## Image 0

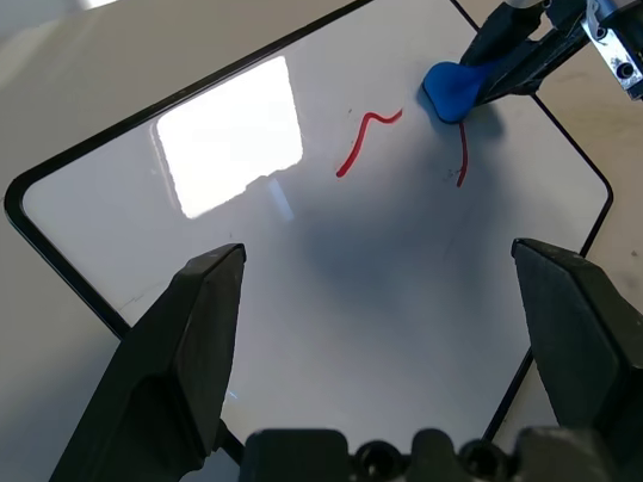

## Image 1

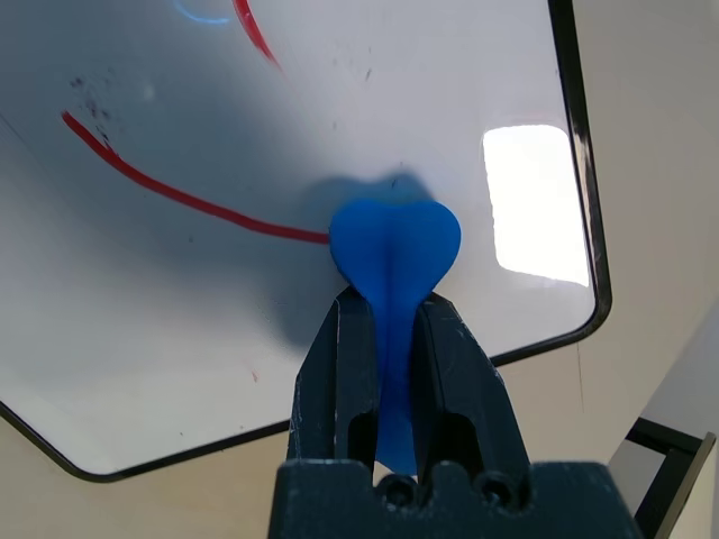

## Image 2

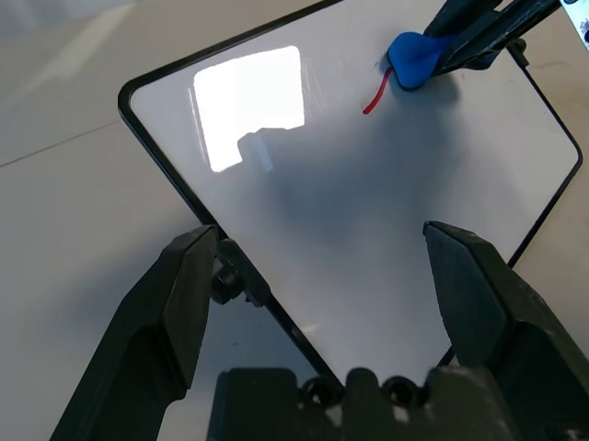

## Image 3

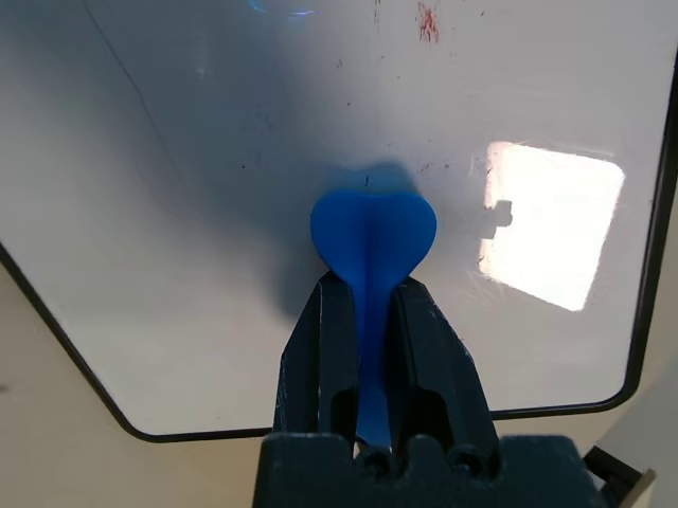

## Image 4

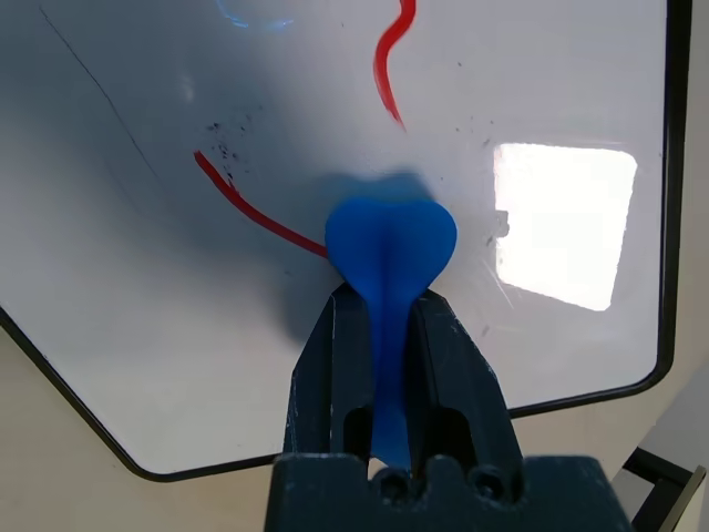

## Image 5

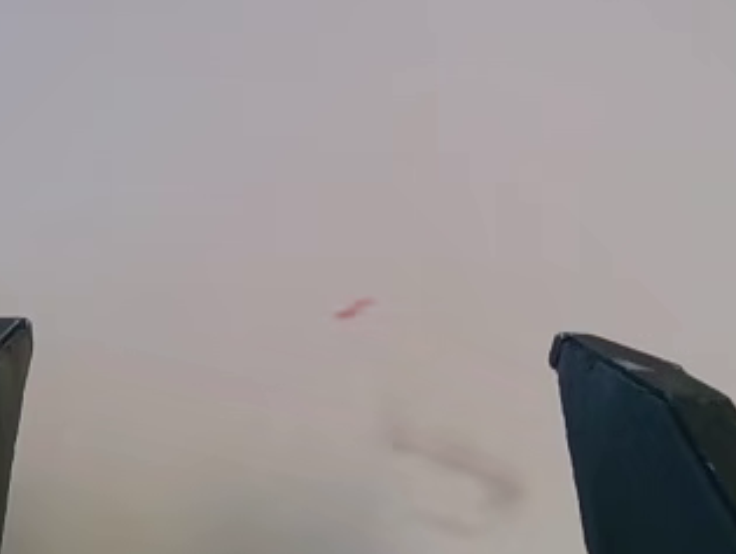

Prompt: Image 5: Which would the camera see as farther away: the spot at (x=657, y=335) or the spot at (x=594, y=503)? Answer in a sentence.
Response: Comparing the spot at (x=594, y=503) and the spot at (x=657, y=335), the more distant object is the spot at (x=657, y=335).

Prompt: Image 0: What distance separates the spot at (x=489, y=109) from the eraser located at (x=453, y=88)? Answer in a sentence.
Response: The vector from the spot at (x=489, y=109) to the eraser located at (x=453, y=88) has a length of 3.8 centimeters.

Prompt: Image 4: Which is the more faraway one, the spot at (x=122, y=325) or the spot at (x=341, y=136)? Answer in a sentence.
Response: Seen from the camera, of the spot at (x=122, y=325) and the spot at (x=341, y=136) the further one is the spot at (x=122, y=325).

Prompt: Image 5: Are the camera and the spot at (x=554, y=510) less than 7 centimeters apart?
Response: No

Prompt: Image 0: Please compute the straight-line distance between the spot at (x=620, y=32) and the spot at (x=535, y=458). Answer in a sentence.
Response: The spot at (x=535, y=458) lies at a distance from the spot at (x=620, y=32) of about 15.0 centimeters.

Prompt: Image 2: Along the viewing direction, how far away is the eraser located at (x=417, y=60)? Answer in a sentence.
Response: The eraser located at (x=417, y=60) has a depth from the camera of 24.3 centimeters.

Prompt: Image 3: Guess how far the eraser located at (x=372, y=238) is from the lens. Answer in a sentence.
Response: The distance from the camera to the eraser located at (x=372, y=238) is 10.6 centimeters.

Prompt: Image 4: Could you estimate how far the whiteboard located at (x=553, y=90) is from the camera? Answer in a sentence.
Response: The distance between the lens and the whiteboard located at (x=553, y=90) is 10.6 centimeters.

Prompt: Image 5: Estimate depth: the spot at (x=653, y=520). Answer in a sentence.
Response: Seen from the camera, the spot at (x=653, y=520) lies at a depth of 10.0 centimeters.

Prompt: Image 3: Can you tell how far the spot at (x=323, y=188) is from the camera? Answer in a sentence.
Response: The spot at (x=323, y=188) appears at a camera distance of 11.9 centimeters.

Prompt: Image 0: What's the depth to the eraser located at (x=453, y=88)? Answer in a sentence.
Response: The camera is separated from the eraser located at (x=453, y=88) by 26.9 centimeters.

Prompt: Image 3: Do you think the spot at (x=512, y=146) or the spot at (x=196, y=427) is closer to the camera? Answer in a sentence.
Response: Measured from the camera, the closer of the spot at (x=512, y=146) and the spot at (x=196, y=427) is the spot at (x=512, y=146).

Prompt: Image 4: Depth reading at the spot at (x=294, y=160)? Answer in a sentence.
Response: The spot at (x=294, y=160) lies at roughly 11.5 centimeters from the camera.

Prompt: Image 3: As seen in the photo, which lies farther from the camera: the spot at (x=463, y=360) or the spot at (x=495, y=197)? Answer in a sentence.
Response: Of the spot at (x=463, y=360) and the spot at (x=495, y=197), the more remote from the camera is the spot at (x=495, y=197).

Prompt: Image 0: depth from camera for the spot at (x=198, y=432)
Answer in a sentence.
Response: Along the camera's viewing axis, the spot at (x=198, y=432) is 8.5 centimeters out.

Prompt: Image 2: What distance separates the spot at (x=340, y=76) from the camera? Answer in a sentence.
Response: Along the camera's viewing axis, the spot at (x=340, y=76) is 24.1 centimeters out.

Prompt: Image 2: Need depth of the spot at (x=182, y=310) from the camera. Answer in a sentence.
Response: The z-distance from the camera to the spot at (x=182, y=310) is 8.5 centimeters.

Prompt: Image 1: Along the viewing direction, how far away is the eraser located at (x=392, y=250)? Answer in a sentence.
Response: Looking through the camera, the eraser located at (x=392, y=250) is about 10.6 centimeters away.

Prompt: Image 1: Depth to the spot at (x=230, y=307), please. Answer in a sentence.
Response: The image puts the spot at (x=230, y=307) at a depth of 13.7 centimeters.

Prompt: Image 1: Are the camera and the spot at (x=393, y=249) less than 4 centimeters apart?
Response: No

